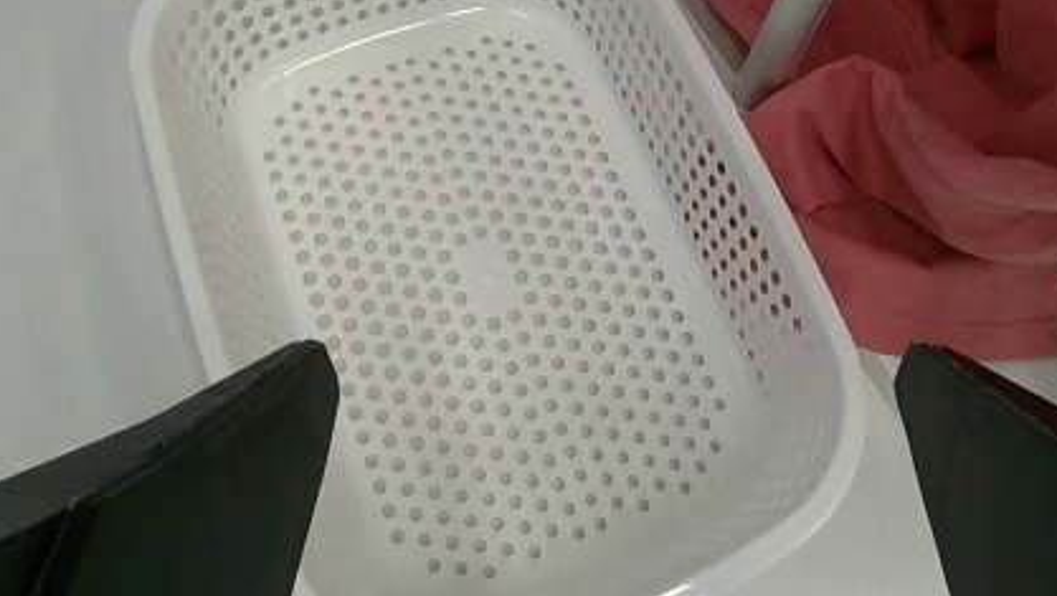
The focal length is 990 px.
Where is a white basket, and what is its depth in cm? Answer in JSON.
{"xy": [452, 150], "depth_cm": 51.7}
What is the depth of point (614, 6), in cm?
50.8
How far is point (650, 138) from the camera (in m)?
0.516
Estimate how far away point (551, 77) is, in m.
0.544
